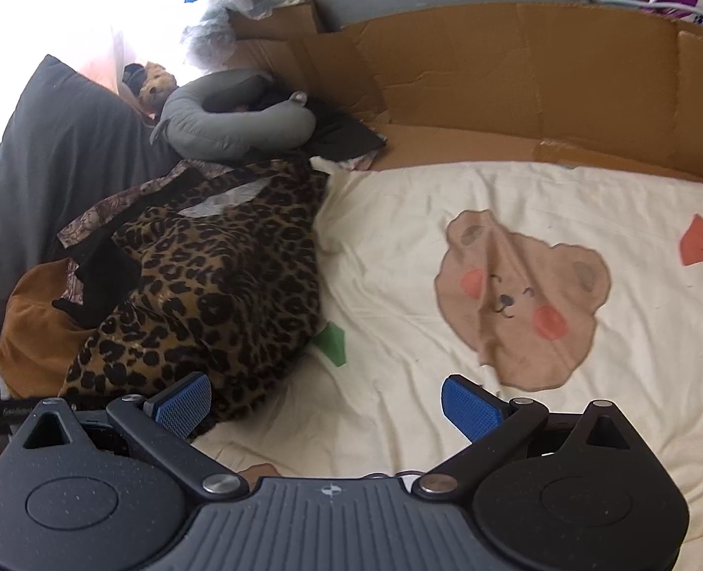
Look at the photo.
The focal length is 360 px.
* **distance the cream bedsheet at pixel [411, 232] to the grey neck pillow at pixel [218, 123]:** 0.347 m
* **which nearer the point at [530, 100] or the grey neck pillow at pixel [218, 123]:** the point at [530, 100]
* **true distance the point at [210, 65] to the point at [530, 100]:** 0.607 m
* **Euclidean distance the point at [543, 252] to the point at [322, 371]:** 0.276 m
* **less depth (the cream bedsheet at pixel [411, 232] vs the point at [415, 166]):** the cream bedsheet at pixel [411, 232]
* **larger camera distance the point at [549, 404] or the point at [543, 252]:** the point at [543, 252]
* **the point at [387, 46] camera range:** 0.508 m
